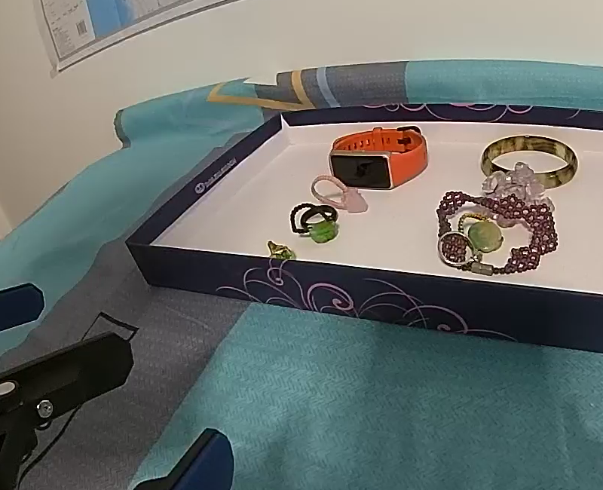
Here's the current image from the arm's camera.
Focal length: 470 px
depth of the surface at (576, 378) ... 141 mm
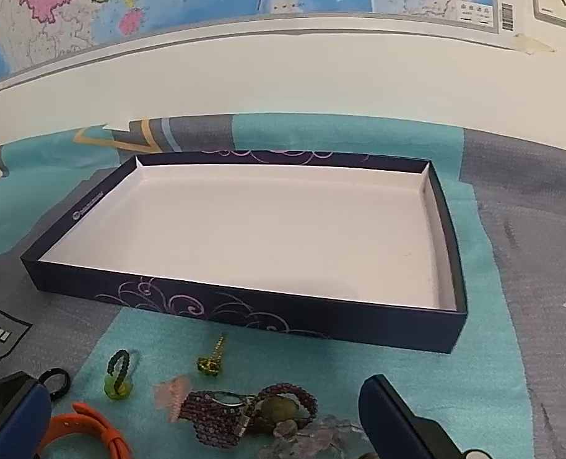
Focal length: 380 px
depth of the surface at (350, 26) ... 349 mm
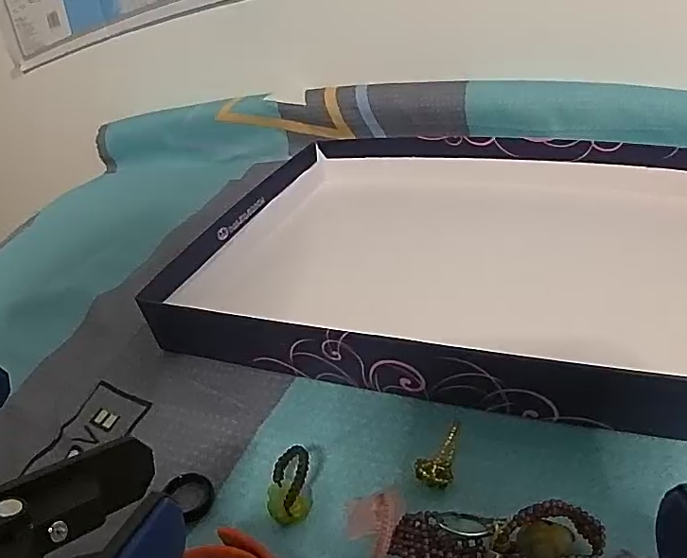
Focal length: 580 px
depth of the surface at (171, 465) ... 221 mm
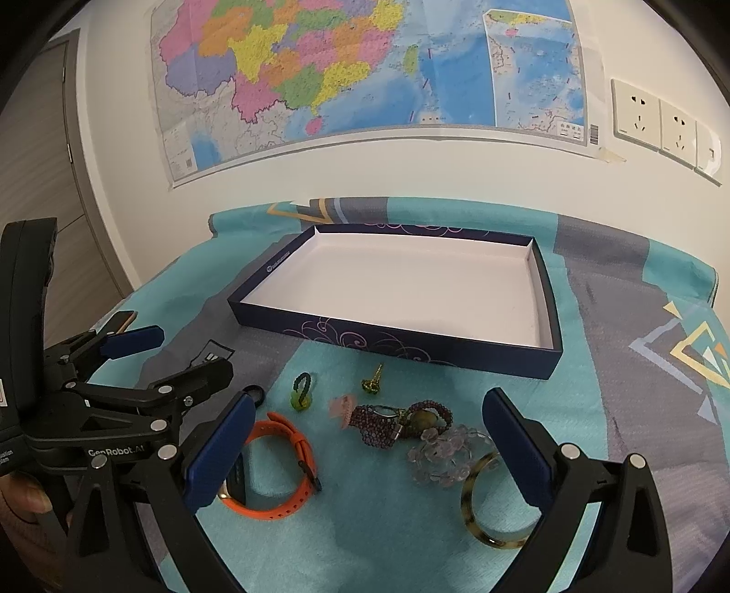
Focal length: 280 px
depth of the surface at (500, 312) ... 235 mm
